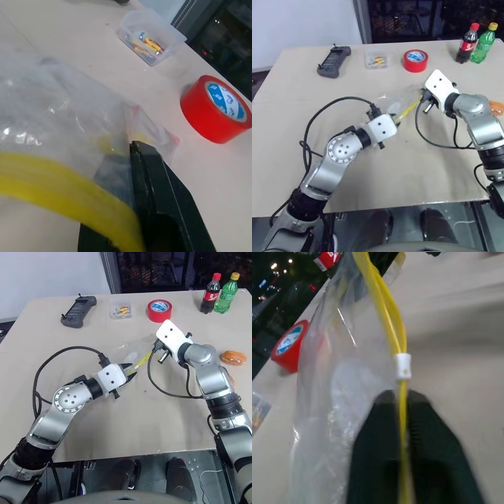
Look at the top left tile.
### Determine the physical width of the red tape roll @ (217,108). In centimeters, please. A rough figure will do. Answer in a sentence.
The breadth of the red tape roll @ (217,108) is about 10cm.

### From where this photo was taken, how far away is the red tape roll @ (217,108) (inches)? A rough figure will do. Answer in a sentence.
The z-distance from the camera to the red tape roll @ (217,108) is 12in.

